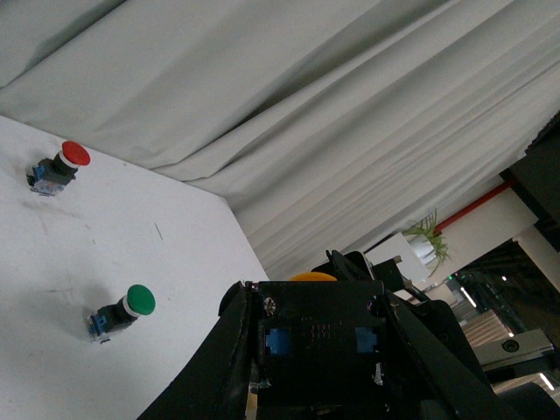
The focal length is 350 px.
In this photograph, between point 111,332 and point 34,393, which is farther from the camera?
point 111,332

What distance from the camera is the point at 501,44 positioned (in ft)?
2.755

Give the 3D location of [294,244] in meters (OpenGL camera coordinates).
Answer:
(0.055, -0.117, -1.409)

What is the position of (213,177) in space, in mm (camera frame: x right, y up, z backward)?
(-162, 93, -848)

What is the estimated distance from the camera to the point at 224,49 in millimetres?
527

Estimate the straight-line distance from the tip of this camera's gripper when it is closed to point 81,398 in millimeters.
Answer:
360

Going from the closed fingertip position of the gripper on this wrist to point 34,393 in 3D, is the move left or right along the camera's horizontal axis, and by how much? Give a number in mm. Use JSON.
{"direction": "left", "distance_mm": 233}

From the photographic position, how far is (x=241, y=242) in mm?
969

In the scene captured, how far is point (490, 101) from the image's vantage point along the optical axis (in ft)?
3.831

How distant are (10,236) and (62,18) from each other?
252 millimetres

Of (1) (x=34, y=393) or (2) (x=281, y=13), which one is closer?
(1) (x=34, y=393)

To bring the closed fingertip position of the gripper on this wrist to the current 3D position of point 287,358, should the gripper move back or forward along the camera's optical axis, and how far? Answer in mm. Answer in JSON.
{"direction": "back", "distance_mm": 19}

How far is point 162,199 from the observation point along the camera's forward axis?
72.4 centimetres

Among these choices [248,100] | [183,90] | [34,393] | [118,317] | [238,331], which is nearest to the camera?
[238,331]

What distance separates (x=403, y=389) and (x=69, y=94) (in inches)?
21.63

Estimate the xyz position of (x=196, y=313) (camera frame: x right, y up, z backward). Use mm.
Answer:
(-144, -169, -598)

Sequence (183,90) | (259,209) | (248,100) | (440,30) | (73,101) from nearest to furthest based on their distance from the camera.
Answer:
1. (73,101)
2. (183,90)
3. (248,100)
4. (440,30)
5. (259,209)

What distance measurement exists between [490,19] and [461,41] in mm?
82

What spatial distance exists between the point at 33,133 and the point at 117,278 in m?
0.248

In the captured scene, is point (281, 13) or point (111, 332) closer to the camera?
point (111, 332)

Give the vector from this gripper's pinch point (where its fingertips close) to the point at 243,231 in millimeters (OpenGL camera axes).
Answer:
(-126, -30, -1012)

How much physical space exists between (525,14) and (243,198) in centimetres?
82.6

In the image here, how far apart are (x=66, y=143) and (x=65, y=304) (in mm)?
197

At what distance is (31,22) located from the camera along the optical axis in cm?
38.0

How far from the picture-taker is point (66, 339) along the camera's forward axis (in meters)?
0.370

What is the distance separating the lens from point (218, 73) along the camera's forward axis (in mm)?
566

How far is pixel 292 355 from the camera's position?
83 millimetres
